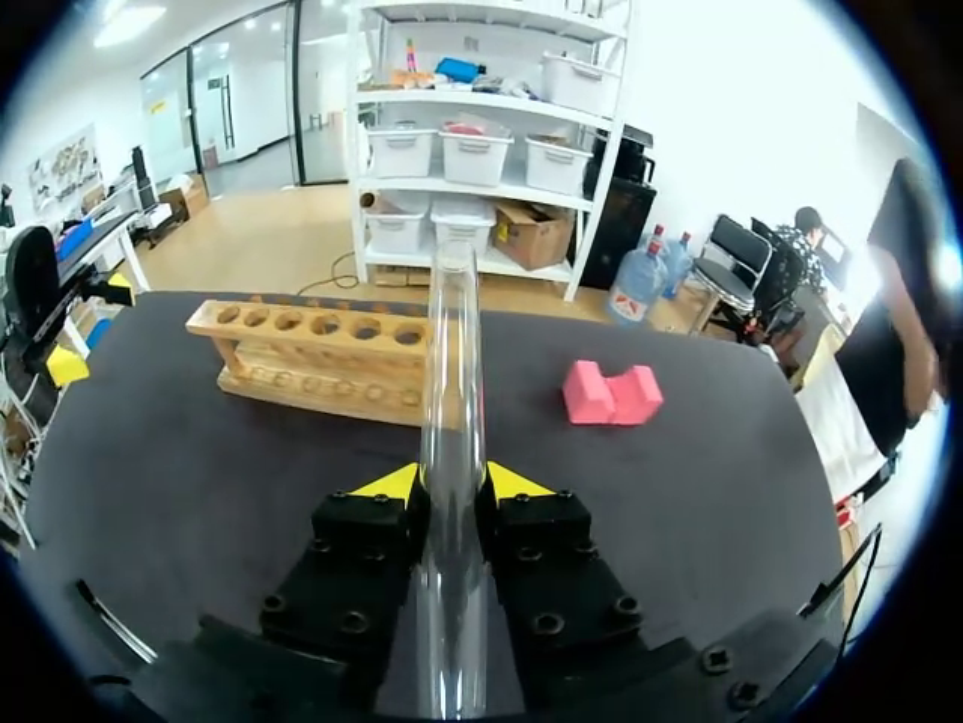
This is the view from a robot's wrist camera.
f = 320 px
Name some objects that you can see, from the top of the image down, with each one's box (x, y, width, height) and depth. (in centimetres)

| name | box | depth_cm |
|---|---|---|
| white storage shelf | [358, 90, 253, 41] | 97.8 |
| clear plastic storage bin | [367, 125, 71, 53] | 114.0 |
| clear plastic storage bin | [439, 131, 74, 56] | 113.4 |
| clear plastic storage bin | [527, 136, 64, 61] | 118.4 |
| white storage shelf | [358, 158, 235, 53] | 126.4 |
| clear plastic storage bin | [366, 194, 63, 59] | 142.7 |
| clear plastic storage bin | [432, 197, 65, 59] | 140.2 |
| cardboard box | [495, 202, 80, 69] | 140.9 |
| blue water bottle | [608, 226, 59, 99] | 137.1 |
| blue water bottle | [664, 232, 28, 68] | 160.9 |
| white storage shelf | [366, 235, 206, 48] | 157.2 |
| wooden test tube rack | [187, 301, 242, 125] | 24.7 |
| pink foam block | [563, 360, 52, 65] | 24.1 |
| pink foam block | [605, 366, 59, 60] | 25.1 |

